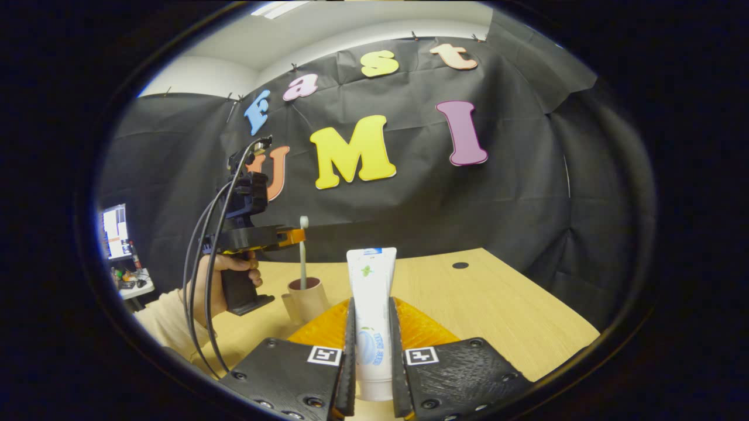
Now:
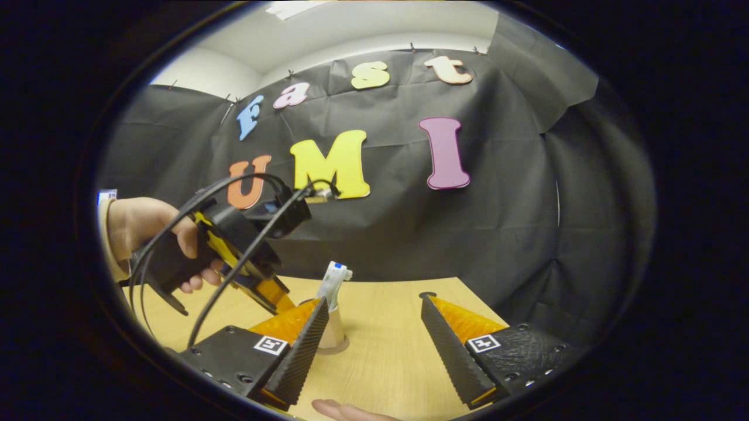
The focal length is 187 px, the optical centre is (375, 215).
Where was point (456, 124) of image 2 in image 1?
[470, 106]
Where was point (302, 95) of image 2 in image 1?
[312, 85]
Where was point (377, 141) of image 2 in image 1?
[397, 124]
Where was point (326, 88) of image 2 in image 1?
[336, 77]
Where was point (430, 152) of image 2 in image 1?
[450, 133]
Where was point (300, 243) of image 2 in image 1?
[330, 227]
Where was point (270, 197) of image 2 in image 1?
[294, 185]
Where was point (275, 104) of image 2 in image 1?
[284, 97]
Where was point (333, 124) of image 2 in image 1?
[351, 111]
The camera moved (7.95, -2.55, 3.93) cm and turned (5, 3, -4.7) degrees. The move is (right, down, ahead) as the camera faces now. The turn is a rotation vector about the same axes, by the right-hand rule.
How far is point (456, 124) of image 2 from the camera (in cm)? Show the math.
Same point in image 1: (470, 106)
Lens distortion: too large to triangulate
Depth ~ 57.9 cm
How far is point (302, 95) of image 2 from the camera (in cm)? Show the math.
Same point in image 1: (312, 85)
Lens distortion: too large to triangulate
Depth ~ 79.3 cm
